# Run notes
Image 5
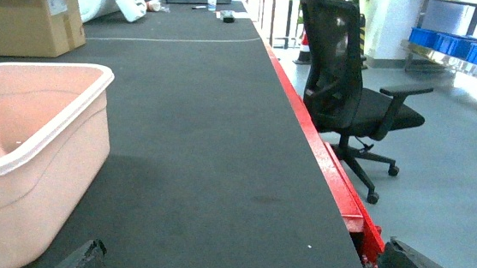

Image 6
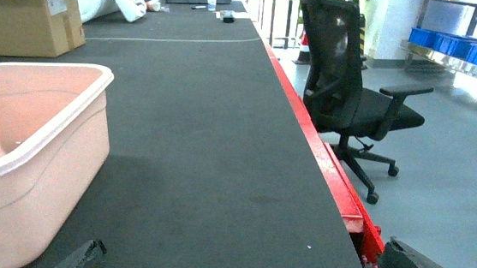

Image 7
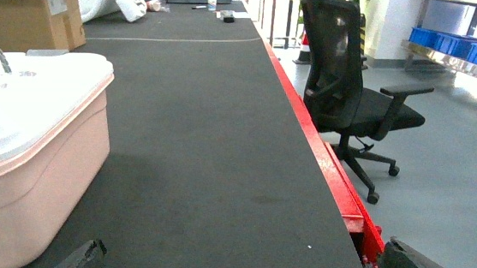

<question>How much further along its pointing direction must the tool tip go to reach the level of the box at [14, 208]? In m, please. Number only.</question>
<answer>0.180</answer>
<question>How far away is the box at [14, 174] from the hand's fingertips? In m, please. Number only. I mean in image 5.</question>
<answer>0.269</answer>
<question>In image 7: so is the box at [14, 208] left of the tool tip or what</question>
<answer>yep</answer>
